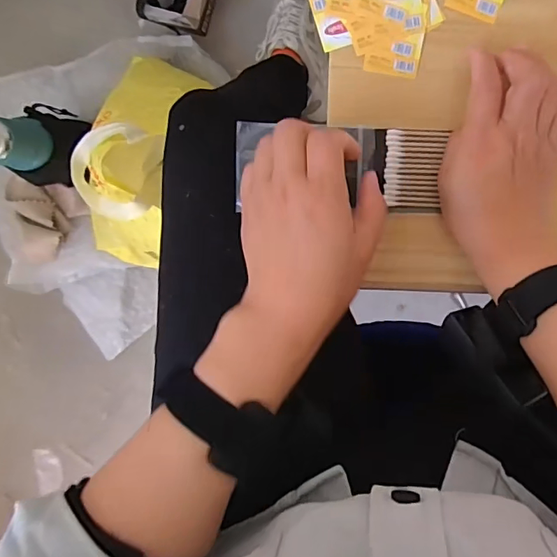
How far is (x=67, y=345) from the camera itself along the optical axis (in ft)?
3.769

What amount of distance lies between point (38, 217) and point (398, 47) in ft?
2.561

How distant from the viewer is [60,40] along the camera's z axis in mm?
943

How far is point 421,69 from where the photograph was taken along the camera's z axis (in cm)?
31.5

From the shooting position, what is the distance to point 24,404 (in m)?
1.160

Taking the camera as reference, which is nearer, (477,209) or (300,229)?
(300,229)

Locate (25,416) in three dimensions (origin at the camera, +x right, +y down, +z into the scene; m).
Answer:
(-0.551, 0.294, 1.174)

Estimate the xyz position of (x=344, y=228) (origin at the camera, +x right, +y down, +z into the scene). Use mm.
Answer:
(38, -29, 264)

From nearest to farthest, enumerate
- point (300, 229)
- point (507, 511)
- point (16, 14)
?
point (507, 511)
point (300, 229)
point (16, 14)

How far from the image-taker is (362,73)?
0.325 metres

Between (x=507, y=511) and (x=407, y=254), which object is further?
(x=407, y=254)

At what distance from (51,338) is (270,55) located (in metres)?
0.779

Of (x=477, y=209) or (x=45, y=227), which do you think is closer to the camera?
(x=477, y=209)

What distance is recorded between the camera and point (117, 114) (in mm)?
667

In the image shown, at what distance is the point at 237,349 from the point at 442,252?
7.14 inches

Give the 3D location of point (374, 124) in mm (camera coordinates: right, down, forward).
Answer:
(70, -113, 328)

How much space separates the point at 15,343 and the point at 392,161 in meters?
0.999

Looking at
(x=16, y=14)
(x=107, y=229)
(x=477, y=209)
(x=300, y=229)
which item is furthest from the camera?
(x=16, y=14)

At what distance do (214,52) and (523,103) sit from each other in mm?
731

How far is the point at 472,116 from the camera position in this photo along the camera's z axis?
0.282 m

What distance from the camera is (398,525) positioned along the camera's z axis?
19.5 cm

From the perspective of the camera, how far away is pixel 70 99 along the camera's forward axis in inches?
34.53

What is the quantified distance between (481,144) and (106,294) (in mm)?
821
